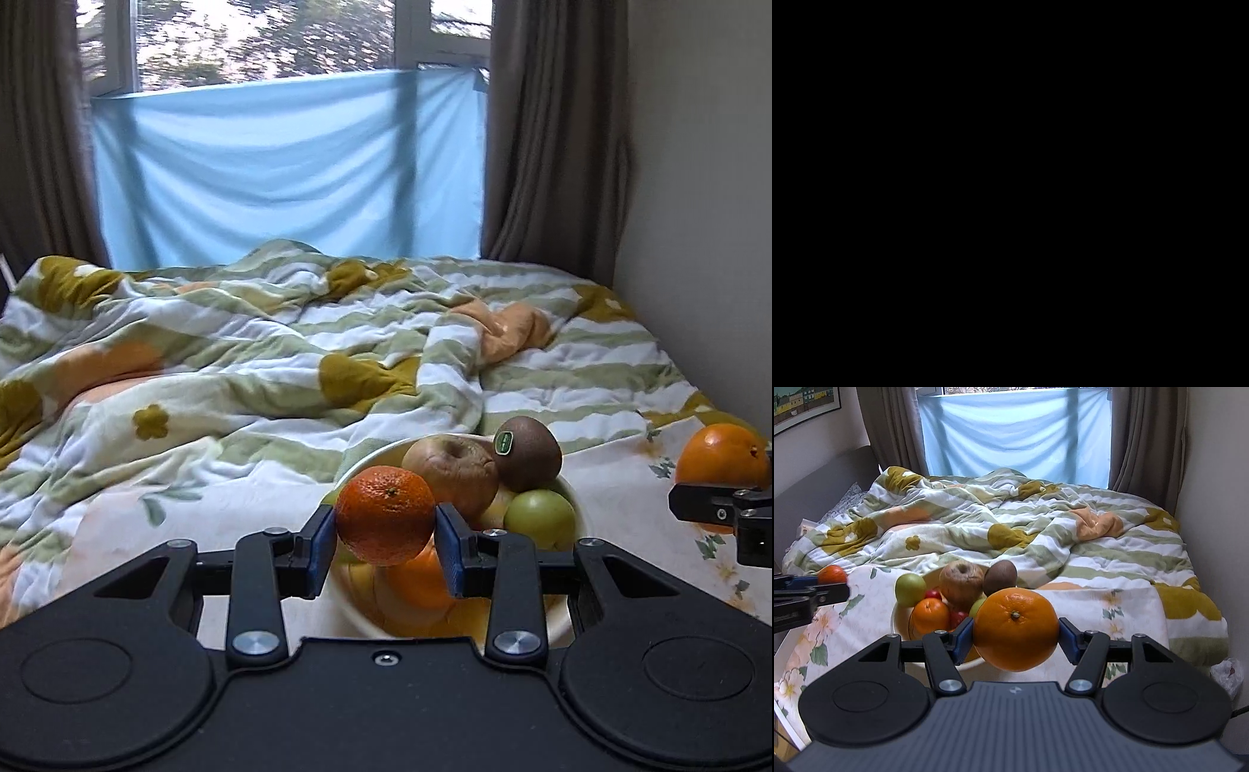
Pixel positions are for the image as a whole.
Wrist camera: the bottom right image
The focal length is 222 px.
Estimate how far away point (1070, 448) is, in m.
1.213
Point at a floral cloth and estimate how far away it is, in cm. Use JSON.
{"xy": [1130, 606], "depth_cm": 31.6}
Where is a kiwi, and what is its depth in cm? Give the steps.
Position in the image: (1000, 574)
Edge pixels: (983, 582), (1016, 570)
Size in pixels = √((1016 - 983)² + (582 - 570)²) = 35 px
Real size ≈ 4.9 cm
Depth = focal length × real size / size in pixels = 222 × 4.9 / 35 = 31.1 cm
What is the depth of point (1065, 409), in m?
1.050
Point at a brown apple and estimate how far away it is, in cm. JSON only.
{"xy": [961, 585], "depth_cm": 29.6}
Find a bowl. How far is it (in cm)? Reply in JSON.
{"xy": [900, 624], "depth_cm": 29.1}
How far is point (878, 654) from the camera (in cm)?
7.3
